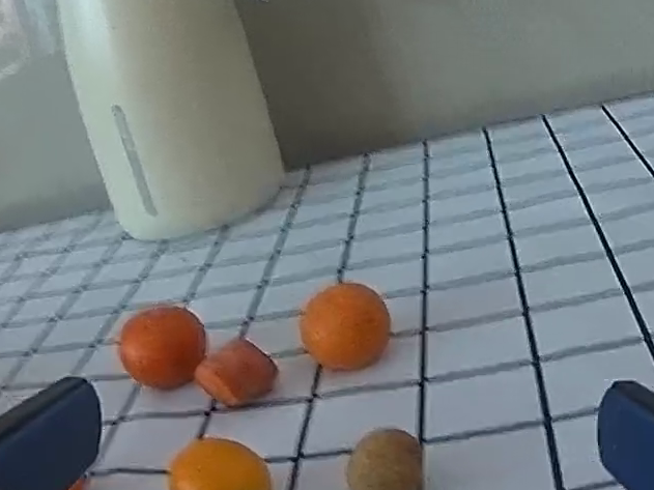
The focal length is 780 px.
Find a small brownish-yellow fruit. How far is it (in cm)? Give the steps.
Pixel: (384, 466)
Endpoints: (345, 470), (422, 470)
Size in pixels = 422 - 345 = 77 px
Physical size: about 2.5 cm
Depth = focal length * physical size / size in pixels = 780 * 2.5 / 77 = 25.3 cm
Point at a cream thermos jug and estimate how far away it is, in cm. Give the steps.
Pixel: (171, 102)
Endpoints: (65, 55), (243, 31)
Size in pixels = sqrt((243 - 65)^2 + (55 - 31)^2) = 180 px
Physical size: about 12.6 cm
Depth = focal length * physical size / size in pixels = 780 * 12.6 / 180 = 54.6 cm
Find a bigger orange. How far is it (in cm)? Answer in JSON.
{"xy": [217, 480], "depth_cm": 24.2}
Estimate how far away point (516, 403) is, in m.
0.28
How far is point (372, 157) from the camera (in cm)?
59.9
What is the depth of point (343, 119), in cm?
63.3
